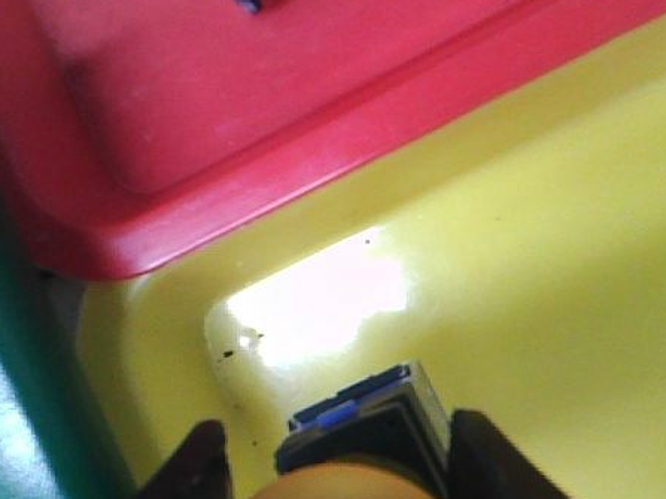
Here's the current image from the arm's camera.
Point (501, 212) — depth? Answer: Around 20.1 centimetres
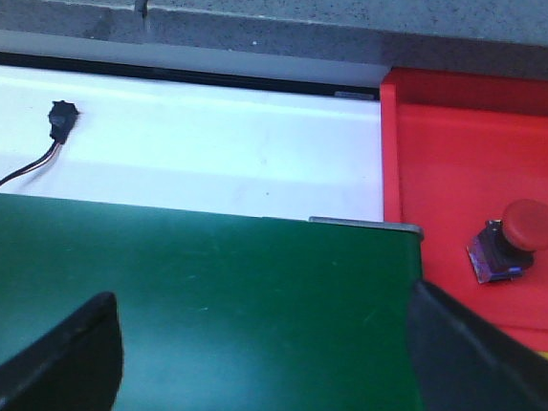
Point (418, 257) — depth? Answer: Around 32.0 centimetres
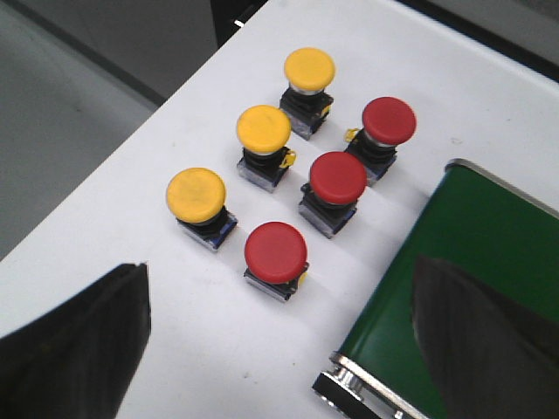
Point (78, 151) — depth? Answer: Around 120.7 centimetres
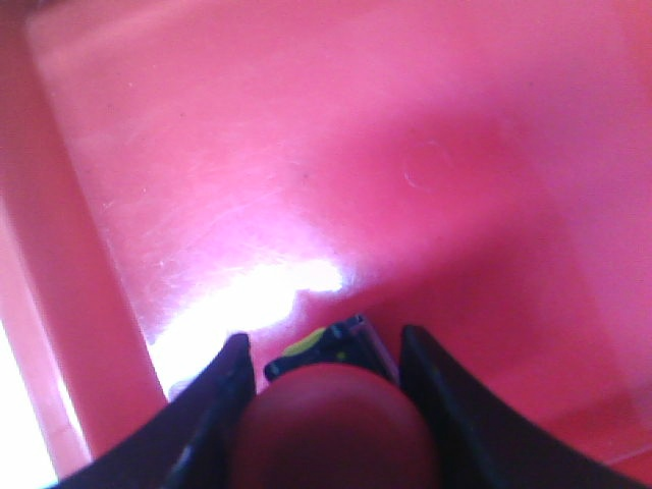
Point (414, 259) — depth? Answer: Around 16.5 centimetres
